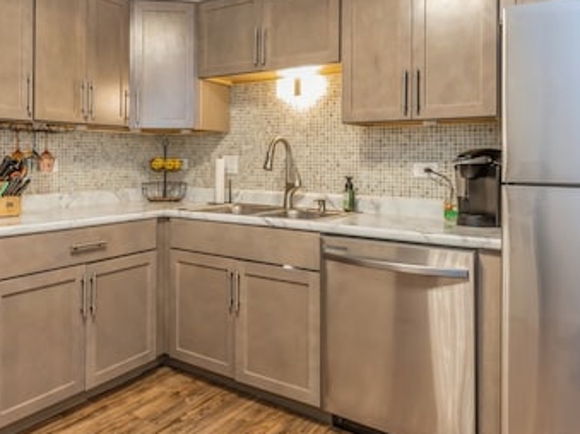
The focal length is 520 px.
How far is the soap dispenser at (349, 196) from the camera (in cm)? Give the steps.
Edge pixels: (350, 175), (350, 212)
Physical size ≈ 20.6 cm
Apparent size = 212 - 175 = 37 px
Distance from the camera = focal length * physical size / apparent size = 520 * 20.6 / 37 = 289.5 cm
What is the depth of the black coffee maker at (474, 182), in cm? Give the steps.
Edge pixels: (477, 148), (477, 227)
Physical size ≈ 33.5 cm
Apparent size = 227 - 148 = 79 px
Distance from the camera = focal length * physical size / apparent size = 520 * 33.5 / 79 = 220.5 cm
